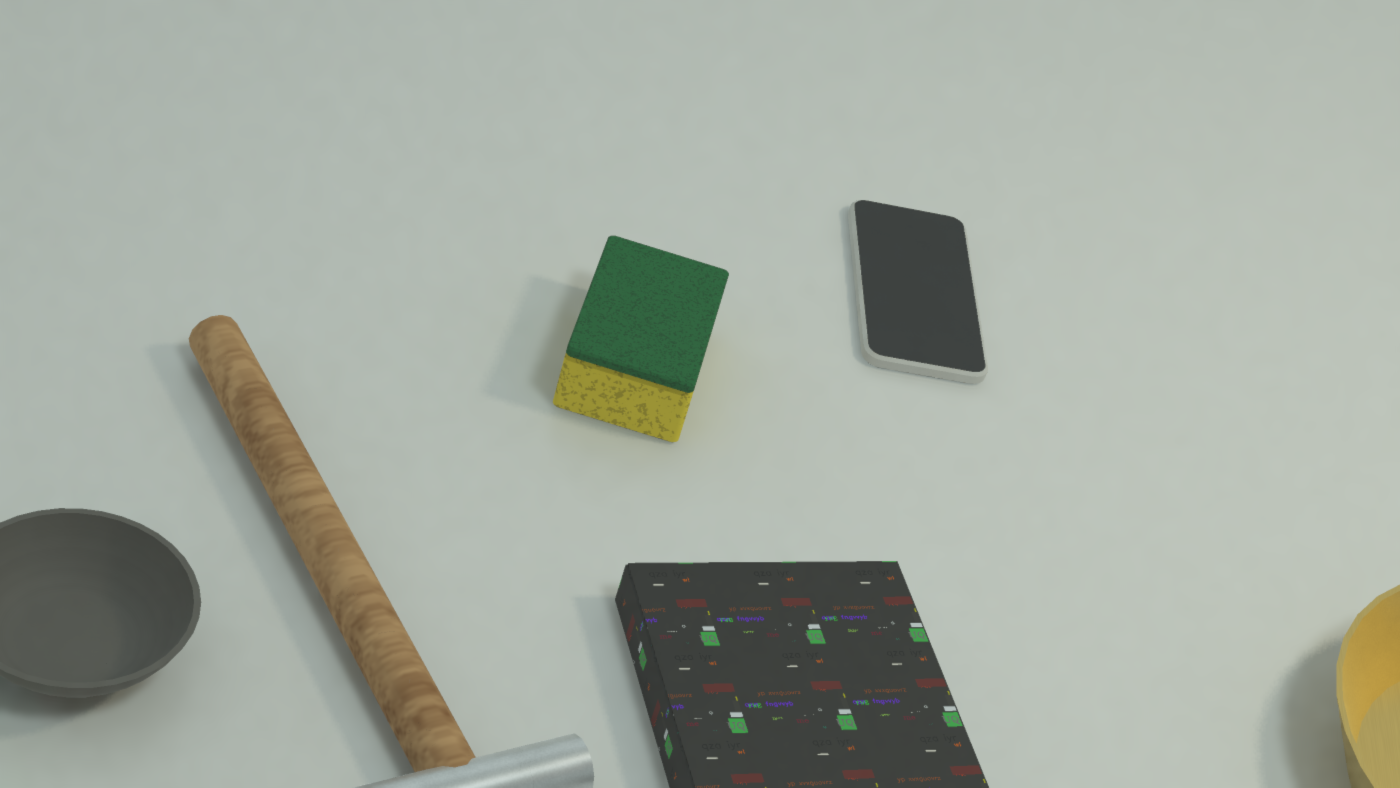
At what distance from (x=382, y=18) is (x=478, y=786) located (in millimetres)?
599

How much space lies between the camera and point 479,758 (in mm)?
1037

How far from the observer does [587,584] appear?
1.164 m

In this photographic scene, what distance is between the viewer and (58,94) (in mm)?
1349

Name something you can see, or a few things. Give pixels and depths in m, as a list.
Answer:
- bowl (90,602): 1.078 m
- sponge (641,338): 1.245 m

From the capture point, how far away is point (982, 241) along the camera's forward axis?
1.451 m

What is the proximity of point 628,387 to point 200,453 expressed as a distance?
210 millimetres

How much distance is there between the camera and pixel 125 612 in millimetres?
1078

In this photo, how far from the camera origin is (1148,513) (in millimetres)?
1300

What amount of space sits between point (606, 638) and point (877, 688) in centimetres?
12.5

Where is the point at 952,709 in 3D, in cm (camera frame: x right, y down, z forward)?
(11.3, 14.1, 112.4)

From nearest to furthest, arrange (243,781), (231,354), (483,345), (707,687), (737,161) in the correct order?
(243,781) < (707,687) < (231,354) < (483,345) < (737,161)

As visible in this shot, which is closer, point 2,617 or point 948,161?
point 2,617

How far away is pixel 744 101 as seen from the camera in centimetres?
150.2

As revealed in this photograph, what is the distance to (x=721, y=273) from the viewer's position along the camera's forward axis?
51.20 inches

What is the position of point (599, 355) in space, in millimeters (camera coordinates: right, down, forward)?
(-49, -19, 1227)

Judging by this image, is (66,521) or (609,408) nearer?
(66,521)

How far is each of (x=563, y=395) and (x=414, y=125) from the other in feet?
0.781
